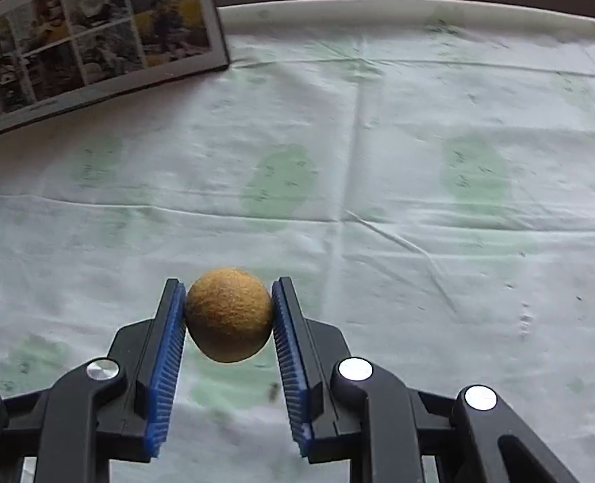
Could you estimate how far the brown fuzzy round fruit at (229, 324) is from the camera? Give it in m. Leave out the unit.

0.110

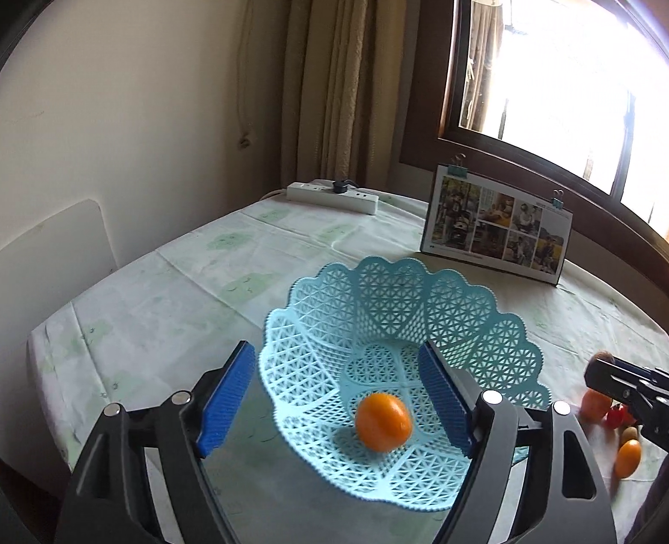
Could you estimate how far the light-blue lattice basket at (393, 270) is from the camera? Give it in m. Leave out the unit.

0.254

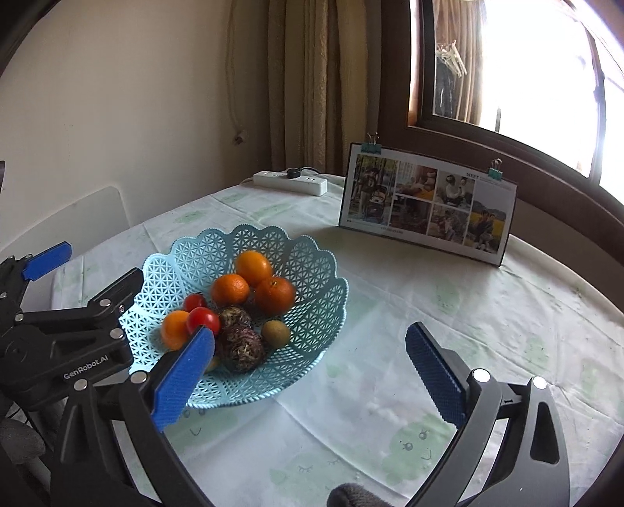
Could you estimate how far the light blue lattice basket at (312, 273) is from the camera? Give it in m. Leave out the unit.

0.245

